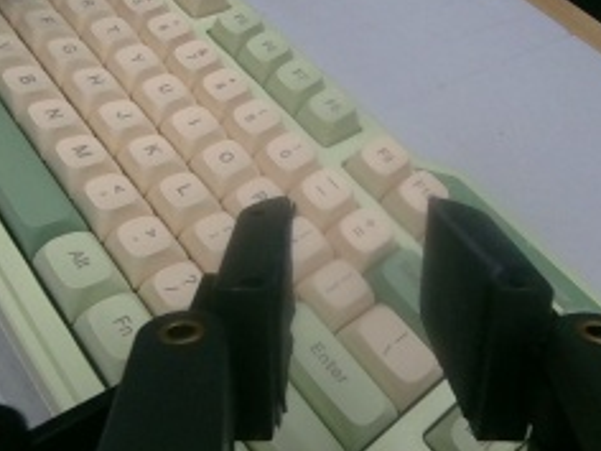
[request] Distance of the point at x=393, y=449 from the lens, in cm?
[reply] 13.9cm.
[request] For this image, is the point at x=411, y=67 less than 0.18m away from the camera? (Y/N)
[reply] N.
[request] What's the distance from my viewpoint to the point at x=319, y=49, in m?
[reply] 0.293m.
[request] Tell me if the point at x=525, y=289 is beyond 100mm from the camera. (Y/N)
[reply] N.
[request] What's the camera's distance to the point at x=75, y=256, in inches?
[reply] 5.9in.
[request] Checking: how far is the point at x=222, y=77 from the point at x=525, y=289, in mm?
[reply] 156mm.
